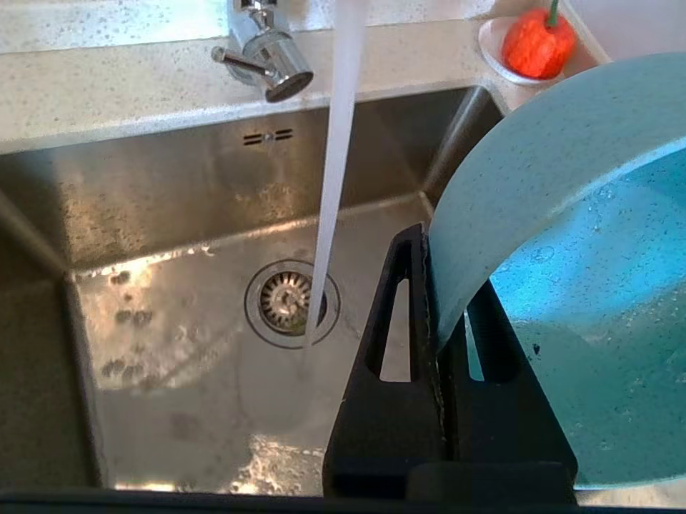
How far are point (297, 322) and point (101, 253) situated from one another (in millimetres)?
239

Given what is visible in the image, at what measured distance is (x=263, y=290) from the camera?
60.2cm

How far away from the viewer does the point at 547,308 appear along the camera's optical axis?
16.8 centimetres

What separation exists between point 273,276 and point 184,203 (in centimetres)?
14.5

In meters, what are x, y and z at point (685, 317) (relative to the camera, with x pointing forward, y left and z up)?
(0.152, -0.121, -0.021)

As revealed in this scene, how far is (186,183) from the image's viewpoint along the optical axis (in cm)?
50.8

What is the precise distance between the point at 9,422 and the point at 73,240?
22.3cm

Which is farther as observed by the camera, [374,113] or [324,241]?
[374,113]

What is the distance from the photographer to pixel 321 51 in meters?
0.512

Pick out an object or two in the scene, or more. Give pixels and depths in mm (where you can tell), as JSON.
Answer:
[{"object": "drain", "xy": [289, 303], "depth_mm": 602}, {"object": "water stream", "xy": [334, 178]}]

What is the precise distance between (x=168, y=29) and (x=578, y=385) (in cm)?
47.1

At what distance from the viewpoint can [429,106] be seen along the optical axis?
0.546m

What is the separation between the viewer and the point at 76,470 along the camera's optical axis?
432 millimetres

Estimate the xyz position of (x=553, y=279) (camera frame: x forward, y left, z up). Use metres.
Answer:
(0.164, -0.077, -0.008)

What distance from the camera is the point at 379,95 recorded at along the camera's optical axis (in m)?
0.506

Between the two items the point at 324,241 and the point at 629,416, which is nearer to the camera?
the point at 629,416

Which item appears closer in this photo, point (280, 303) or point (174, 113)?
point (174, 113)

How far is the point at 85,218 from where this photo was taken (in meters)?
0.496
